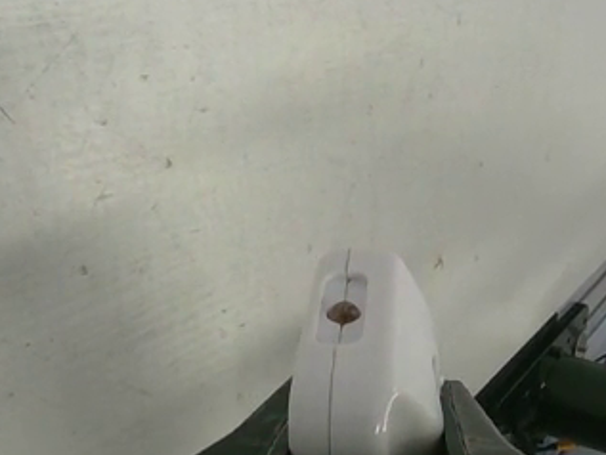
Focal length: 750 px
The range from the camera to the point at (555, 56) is 45.7 cm.
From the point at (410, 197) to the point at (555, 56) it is 18.1 cm.
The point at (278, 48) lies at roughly 25.5 cm from the camera.
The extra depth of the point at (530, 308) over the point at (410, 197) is 16.3 cm.
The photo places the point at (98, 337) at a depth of 21.5 cm.
